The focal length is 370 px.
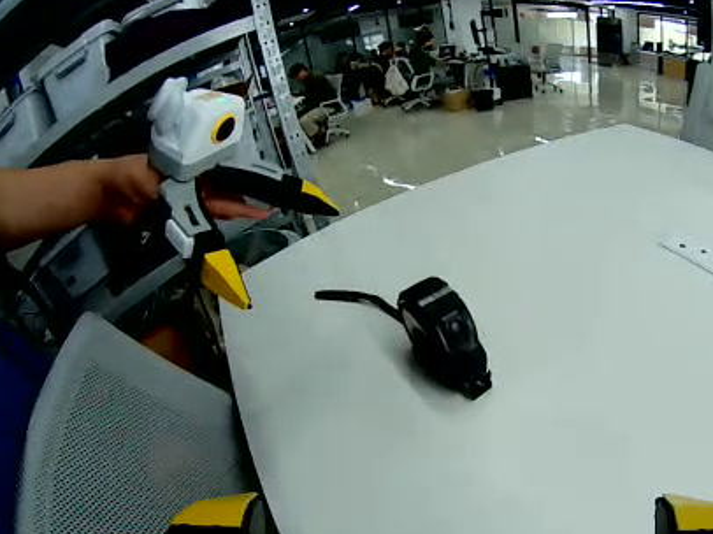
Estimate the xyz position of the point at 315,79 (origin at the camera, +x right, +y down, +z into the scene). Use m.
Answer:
(-0.660, -2.436, 4.451)

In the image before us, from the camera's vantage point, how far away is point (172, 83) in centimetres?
24.8

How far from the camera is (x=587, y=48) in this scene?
453.5cm

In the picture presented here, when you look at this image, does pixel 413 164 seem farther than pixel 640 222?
Yes

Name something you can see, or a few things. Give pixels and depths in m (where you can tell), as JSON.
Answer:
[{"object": "grey mesh chair", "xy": [122, 443]}, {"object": "tape measure", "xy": [448, 334], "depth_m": 0.297}]

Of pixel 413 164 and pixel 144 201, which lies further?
pixel 413 164

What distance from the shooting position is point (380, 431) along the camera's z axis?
1.009 feet

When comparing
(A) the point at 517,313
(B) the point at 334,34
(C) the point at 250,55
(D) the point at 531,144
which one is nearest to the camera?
(A) the point at 517,313

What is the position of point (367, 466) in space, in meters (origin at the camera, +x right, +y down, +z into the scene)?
(0.003, 0.166, 0.283)

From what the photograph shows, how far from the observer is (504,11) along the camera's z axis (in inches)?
184.50

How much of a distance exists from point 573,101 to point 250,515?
17.210 ft

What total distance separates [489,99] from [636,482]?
4802 mm

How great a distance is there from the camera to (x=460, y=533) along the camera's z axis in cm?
20.9

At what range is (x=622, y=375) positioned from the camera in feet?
0.863

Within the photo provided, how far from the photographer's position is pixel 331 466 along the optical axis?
29.4 cm

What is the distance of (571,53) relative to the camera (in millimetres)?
4635

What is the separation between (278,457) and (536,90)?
5668 mm

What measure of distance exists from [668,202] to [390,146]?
3541 mm
